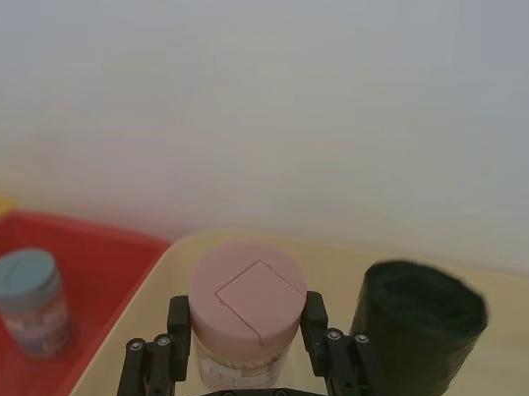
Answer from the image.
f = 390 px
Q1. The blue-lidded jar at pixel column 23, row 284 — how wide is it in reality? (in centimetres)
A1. It measures about 4.7cm.

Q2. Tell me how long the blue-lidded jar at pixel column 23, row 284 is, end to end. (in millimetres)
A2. Around 87mm long.

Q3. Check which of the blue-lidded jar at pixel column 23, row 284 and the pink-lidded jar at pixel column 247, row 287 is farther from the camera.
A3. Looks like the blue-lidded jar.

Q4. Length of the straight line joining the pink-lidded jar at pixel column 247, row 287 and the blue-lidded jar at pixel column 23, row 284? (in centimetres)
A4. Roughly 19.1cm.

